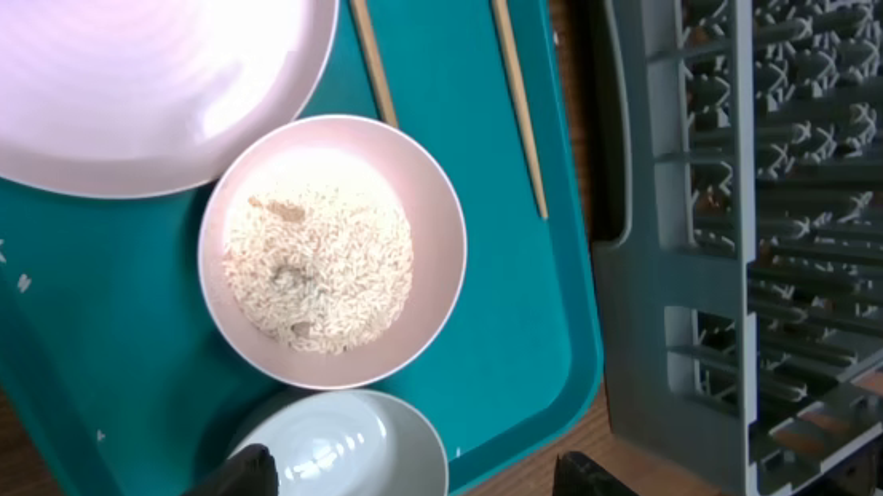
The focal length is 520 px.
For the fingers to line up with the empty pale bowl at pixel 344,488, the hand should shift 0.04 m to the left.
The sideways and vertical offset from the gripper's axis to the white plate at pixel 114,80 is 0.13 m to the left and 0.06 m up.
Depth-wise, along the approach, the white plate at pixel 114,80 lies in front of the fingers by 0.16 m.
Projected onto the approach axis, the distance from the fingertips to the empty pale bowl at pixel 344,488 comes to 0.15 m.
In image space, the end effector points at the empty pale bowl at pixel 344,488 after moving down.
